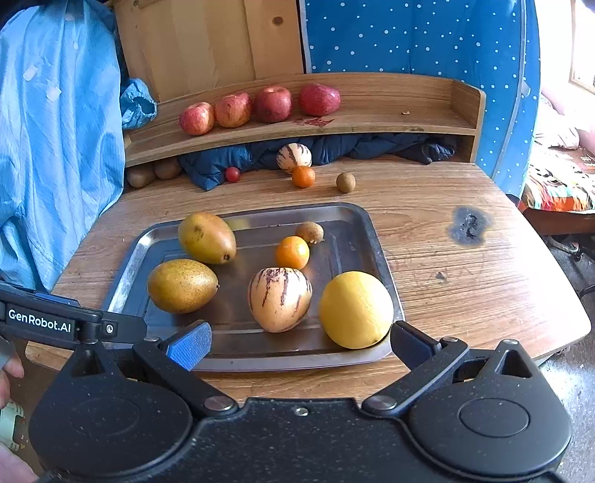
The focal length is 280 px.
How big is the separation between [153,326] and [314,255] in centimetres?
18.2

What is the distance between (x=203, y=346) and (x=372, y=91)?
0.49 meters

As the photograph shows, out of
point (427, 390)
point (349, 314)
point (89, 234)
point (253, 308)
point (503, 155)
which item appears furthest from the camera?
point (503, 155)

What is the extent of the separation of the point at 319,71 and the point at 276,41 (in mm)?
97

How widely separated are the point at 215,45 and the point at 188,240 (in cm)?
38.5

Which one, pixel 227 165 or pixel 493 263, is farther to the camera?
pixel 227 165

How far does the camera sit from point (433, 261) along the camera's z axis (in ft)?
0.88

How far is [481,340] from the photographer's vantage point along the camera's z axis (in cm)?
19.8

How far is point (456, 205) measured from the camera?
1.081 ft

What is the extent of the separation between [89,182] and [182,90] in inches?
9.80

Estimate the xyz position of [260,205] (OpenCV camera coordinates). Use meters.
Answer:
(-0.055, -0.068, 0.369)

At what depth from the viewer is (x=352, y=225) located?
0.32 m

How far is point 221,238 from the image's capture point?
0.27m

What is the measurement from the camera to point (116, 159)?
39.5 cm

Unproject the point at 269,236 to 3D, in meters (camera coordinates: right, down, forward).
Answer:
(-0.037, -0.022, 0.319)

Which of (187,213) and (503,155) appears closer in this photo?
(187,213)

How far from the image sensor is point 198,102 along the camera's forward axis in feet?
1.34

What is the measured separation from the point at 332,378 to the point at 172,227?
0.880ft

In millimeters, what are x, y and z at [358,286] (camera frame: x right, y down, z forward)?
(42, 22, 198)

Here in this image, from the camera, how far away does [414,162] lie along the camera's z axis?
0.42m

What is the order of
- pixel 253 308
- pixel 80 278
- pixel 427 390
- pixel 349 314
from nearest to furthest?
pixel 427 390
pixel 349 314
pixel 253 308
pixel 80 278

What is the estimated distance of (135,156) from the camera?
1.363 feet

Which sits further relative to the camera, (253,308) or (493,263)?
(493,263)
